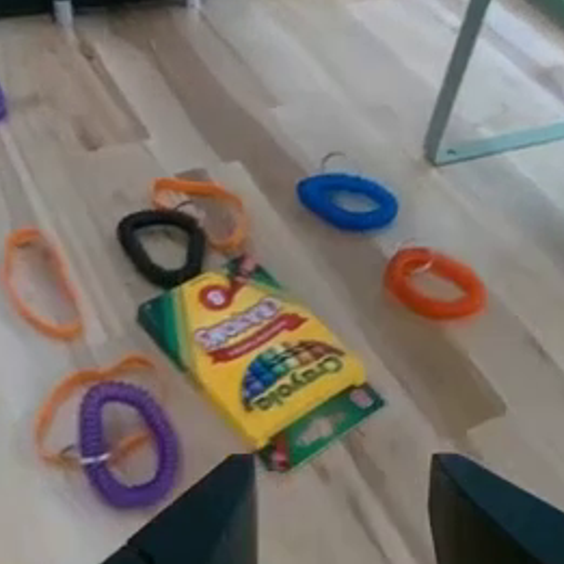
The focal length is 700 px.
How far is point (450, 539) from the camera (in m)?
0.094
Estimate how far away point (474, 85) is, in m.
0.540
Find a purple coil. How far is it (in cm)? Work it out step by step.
Location: (126, 495)
Endpoints: (128, 385), (128, 506)
Span in the image = 506 − 385 = 121 px
Real span ≈ 5.4 cm
Distance from the camera = focal length × real span ÷ span in the image = 700 × 5.4 ÷ 121 = 31.2 cm
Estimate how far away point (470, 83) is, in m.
0.540
